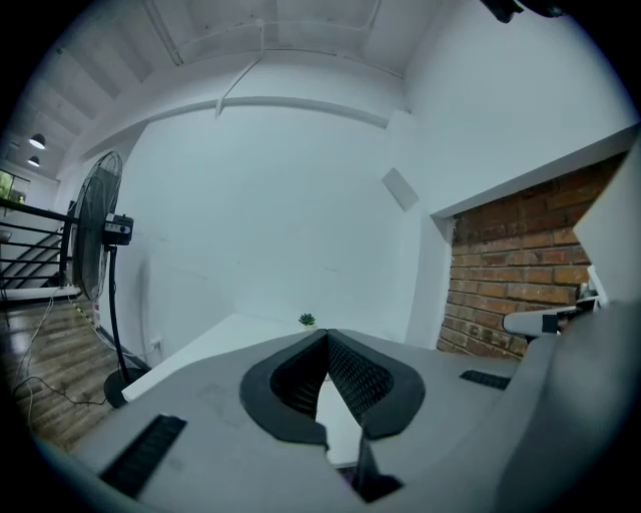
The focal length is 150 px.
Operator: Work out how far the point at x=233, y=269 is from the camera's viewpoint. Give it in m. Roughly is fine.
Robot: It's roughly 0.68 metres from the lens.
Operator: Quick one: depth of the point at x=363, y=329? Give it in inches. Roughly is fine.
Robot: The camera is 29 inches from the point at x=363, y=329.
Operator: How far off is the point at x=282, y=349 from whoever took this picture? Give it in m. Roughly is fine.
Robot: About 0.07 metres.
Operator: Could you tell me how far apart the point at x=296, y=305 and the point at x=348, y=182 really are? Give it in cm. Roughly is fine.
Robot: Estimated: 70 centimetres.
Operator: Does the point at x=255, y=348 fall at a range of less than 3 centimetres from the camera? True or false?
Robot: False.
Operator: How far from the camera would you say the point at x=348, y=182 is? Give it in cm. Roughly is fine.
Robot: The camera is 78 centimetres from the point at x=348, y=182.
